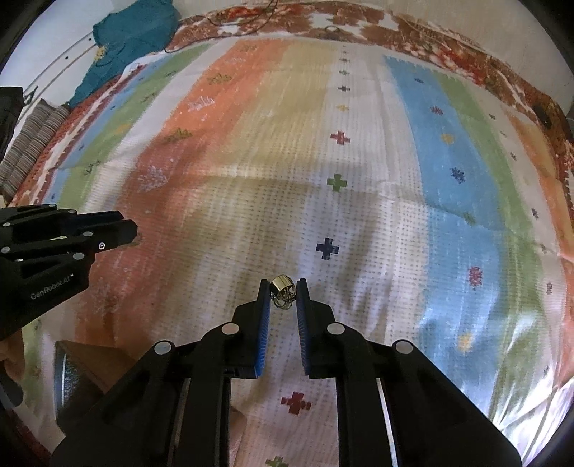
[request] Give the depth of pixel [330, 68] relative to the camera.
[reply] 27.4 cm
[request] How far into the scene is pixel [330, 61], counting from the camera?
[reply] 28.7 cm
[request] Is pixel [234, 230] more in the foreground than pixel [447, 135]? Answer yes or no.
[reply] Yes
